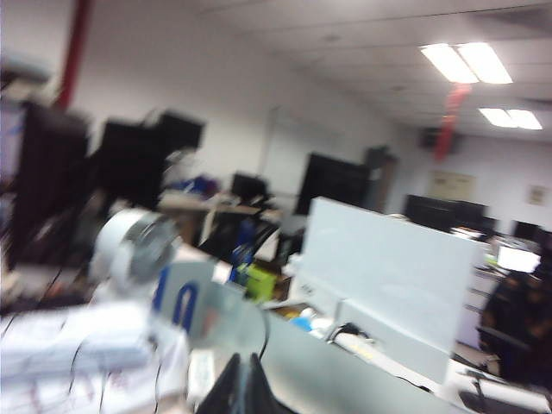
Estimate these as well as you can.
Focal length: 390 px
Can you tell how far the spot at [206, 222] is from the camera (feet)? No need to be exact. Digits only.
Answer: 12
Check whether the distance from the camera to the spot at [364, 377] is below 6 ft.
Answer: yes
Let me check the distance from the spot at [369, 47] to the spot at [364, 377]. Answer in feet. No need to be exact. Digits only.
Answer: 13
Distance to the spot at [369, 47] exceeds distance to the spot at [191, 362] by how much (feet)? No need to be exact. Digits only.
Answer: 10
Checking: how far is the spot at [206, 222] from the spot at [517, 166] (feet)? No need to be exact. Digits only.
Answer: 15
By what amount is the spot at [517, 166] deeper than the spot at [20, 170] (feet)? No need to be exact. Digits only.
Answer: 15
